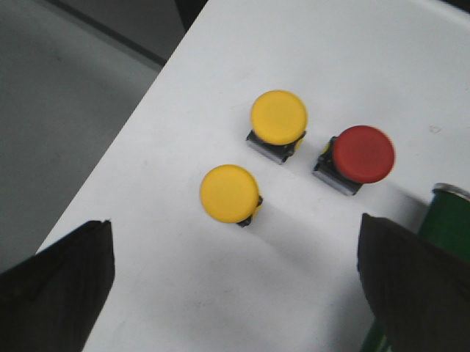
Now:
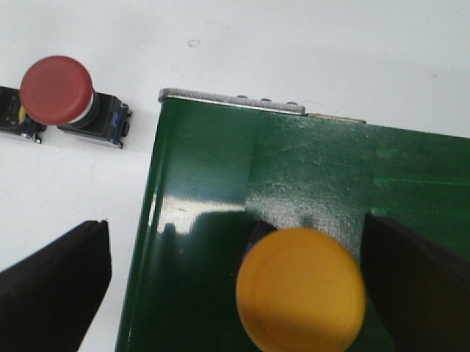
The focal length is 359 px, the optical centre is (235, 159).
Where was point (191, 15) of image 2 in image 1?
[440, 104]
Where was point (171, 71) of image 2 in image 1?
[407, 146]
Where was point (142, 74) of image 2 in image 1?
hidden
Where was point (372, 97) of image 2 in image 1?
out of view
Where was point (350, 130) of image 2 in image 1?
out of view
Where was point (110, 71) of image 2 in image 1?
hidden
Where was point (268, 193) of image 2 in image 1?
out of view
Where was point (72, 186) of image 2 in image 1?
[295, 210]
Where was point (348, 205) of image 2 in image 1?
out of view
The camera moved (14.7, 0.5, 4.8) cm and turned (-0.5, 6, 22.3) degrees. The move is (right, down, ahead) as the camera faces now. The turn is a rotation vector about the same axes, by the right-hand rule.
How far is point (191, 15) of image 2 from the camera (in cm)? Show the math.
In image 1: (440, 104)
Lens distortion: small
With the camera's turn undone = (440, 104) rotated by (0.5, -6, -22.3) degrees = (360, 40)
Shift in x = 360 - 191 = 169 px
Pixels from centre = 360 - 235 = 125 px
Depth = (focal length · move right - pixels from centre · move ahead) / shift = (359 · 14.7 - 125 · 4.8) / 169 = (5277.3 - 600) / 169 = 4677.3 / 169 = 27.7 cm
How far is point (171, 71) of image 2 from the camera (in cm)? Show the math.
In image 1: (407, 146)
Lens distortion: small
With the camera's turn undone = (407, 146) rotated by (0.5, -6, -22.3) degrees = (346, 89)
Shift in x = 346 - 171 = 175 px
Pixels from centre = 346 - 235 = 111 px
Depth = (focal length · move right - pixels from centre · move ahead) / shift = (359 · 14.7 - 111 · 4.8) / 175 = (5277.3 - 532.8) / 175 = 4744.5 / 175 = 27.1 cm
